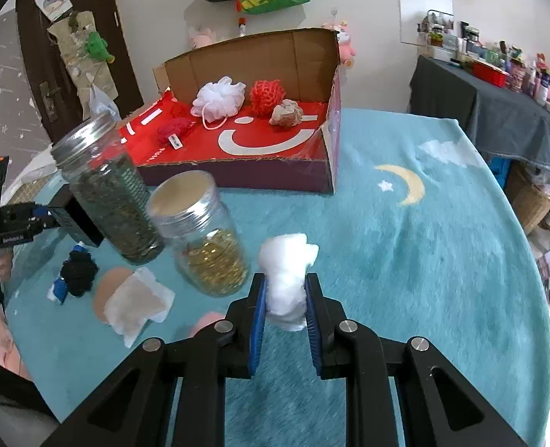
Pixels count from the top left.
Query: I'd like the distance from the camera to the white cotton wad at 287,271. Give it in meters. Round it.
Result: Approx. 0.11 m
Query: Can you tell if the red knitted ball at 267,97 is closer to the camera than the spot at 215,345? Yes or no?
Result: No
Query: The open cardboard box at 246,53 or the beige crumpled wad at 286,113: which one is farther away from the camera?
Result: The open cardboard box
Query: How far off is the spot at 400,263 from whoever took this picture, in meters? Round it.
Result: Approx. 0.15 m
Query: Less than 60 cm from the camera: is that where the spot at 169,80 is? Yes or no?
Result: Yes
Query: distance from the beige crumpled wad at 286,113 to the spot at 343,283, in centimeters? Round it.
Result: Approx. 23 cm
